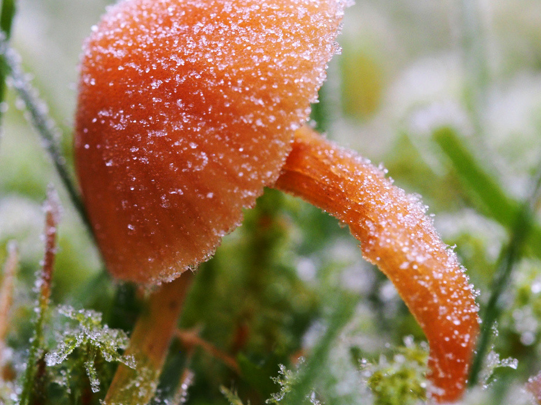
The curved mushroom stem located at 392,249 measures 4 millimeters across.
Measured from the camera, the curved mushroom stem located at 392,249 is 56 millimeters away.
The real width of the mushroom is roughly 20 millimeters.
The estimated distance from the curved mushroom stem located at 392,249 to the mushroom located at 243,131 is 11 millimeters.
